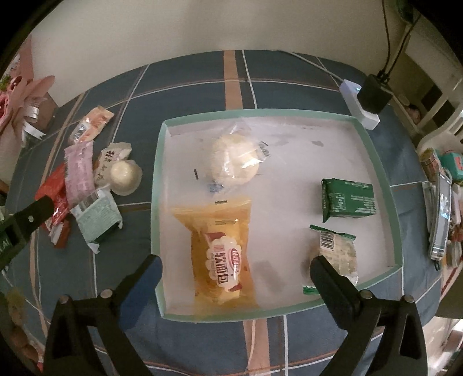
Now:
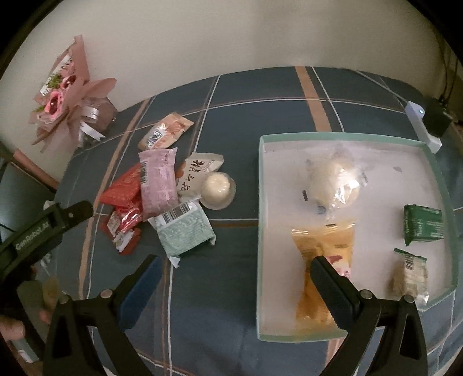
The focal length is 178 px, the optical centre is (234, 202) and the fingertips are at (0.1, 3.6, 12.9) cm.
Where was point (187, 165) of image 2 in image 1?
[102, 155]
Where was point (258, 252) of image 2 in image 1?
[151, 233]
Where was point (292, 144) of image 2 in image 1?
[195, 126]
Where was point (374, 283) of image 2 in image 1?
[282, 263]
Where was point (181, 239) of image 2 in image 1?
[94, 225]
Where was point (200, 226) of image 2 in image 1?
[108, 212]
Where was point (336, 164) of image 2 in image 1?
[224, 140]
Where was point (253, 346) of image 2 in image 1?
[166, 327]
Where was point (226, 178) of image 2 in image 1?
[129, 164]
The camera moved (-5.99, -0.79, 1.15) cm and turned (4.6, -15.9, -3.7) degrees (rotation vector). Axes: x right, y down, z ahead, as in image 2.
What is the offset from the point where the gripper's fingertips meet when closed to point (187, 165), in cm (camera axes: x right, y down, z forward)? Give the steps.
In image 1: (102, 155)
Lens distortion: too large to triangulate
Depth by eye ≈ 24.2 cm
Right of the camera ≈ -6.6 cm
Down from the camera ≈ -5.4 cm
Offset = (right, down, depth) − fingertips = (-6.6, -5.4, 24.2) − (0.1, 3.6, 12.9) = (-6.7, -9.0, 11.3) cm
Would the fingertips close on that exact spot? no
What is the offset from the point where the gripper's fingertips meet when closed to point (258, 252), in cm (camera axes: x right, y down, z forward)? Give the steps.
In image 1: (151, 233)
Lens distortion: too large to triangulate
Depth by eye ≈ 16.1 cm
Right of the camera ≈ 2.3 cm
Down from the camera ≈ 4.7 cm
Offset = (right, down, depth) − fingertips = (2.3, 4.7, 16.1) − (0.1, 3.6, 12.9) = (2.2, 1.1, 3.2) cm
Would the fingertips close on that exact spot? no
